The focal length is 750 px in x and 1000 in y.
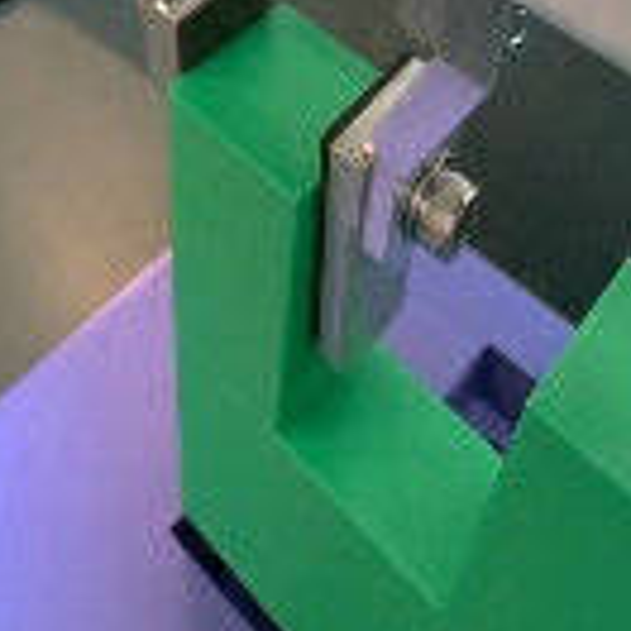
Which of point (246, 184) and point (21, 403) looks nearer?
point (246, 184)

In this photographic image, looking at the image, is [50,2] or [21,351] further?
[50,2]

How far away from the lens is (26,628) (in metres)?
0.181

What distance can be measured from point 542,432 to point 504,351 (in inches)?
5.85

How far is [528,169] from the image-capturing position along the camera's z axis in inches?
13.25

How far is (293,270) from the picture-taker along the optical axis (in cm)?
12.6

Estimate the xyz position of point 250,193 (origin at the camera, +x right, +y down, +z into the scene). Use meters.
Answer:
(-0.011, -0.015, 0.124)

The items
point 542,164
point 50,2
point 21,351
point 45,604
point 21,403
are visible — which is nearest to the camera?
point 45,604

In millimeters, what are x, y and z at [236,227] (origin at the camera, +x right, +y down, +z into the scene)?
(-14, -11, 130)

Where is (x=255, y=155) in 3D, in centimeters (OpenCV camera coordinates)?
(-1.0, -1.9, 12.2)

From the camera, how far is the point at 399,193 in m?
0.112

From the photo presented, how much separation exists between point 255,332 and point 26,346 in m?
0.194

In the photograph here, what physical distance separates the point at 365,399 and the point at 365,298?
27mm

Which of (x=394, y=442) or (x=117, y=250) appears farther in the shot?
(x=117, y=250)

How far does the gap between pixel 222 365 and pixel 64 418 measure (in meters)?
0.088

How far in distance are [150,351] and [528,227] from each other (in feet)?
0.610

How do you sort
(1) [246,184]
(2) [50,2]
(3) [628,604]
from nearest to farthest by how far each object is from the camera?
(3) [628,604] → (1) [246,184] → (2) [50,2]

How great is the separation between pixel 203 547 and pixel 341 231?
109mm

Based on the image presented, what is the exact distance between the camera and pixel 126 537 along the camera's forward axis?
0.650 feet

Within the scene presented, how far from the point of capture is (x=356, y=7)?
1.217 ft

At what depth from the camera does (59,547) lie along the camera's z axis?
0.194 metres

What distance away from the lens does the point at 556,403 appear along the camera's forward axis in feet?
0.337

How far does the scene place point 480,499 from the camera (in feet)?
0.482
